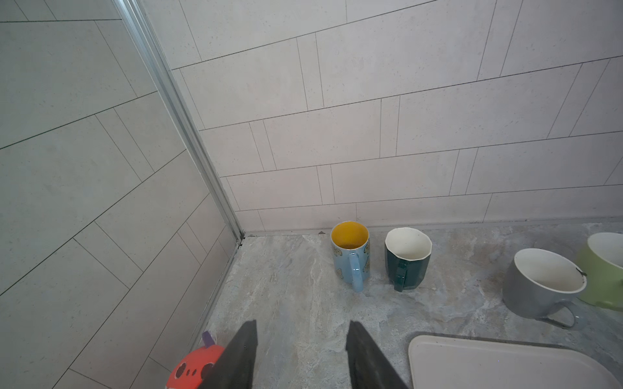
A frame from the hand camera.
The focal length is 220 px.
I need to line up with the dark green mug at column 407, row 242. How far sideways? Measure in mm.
Close to 231 mm to the right.
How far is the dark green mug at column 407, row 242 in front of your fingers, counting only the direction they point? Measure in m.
About 0.316 m.
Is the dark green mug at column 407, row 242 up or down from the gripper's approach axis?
It's down.
